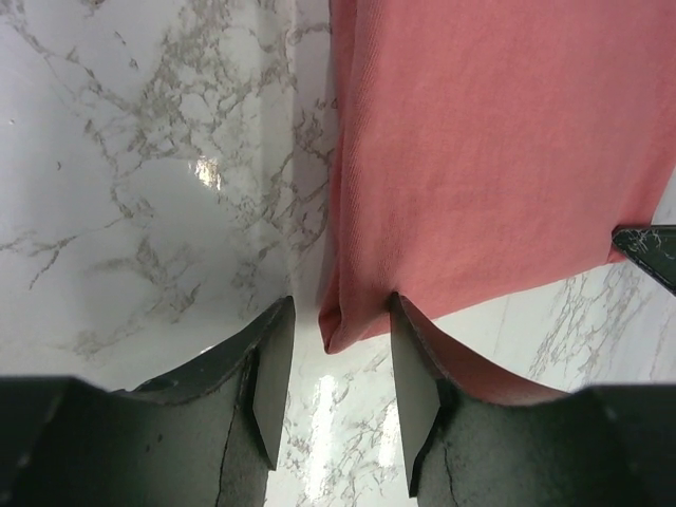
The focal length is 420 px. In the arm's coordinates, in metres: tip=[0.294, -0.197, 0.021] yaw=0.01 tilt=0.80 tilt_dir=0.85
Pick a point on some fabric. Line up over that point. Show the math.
Fabric: at (508, 126)
Spot straight below the gripper: (332, 302)
Offset right in the image: about 0.089 m
Offset up in the image: about 0.062 m
Image right, in the arm's axes = (cos(yaw), sin(yaw)) = (cos(0.01), sin(0.01)) = (1.000, 0.010)
Image up, in the arm's axes = (-sin(yaw), cos(yaw)) = (-0.010, 1.000)
Move = offset right * image right + offset up * image up = 0.089 * (1.000, 0.010) + 0.062 * (-0.010, 1.000) = (0.088, 0.063) m
New position = tip + move = (0.294, -0.197) + (0.088, 0.063) = (0.382, -0.134) m
Length of the move = sqrt(0.088^2 + 0.063^2) = 0.108 m
Already lined up (within 0.02 m)? 0.108 >= 0.02, so no
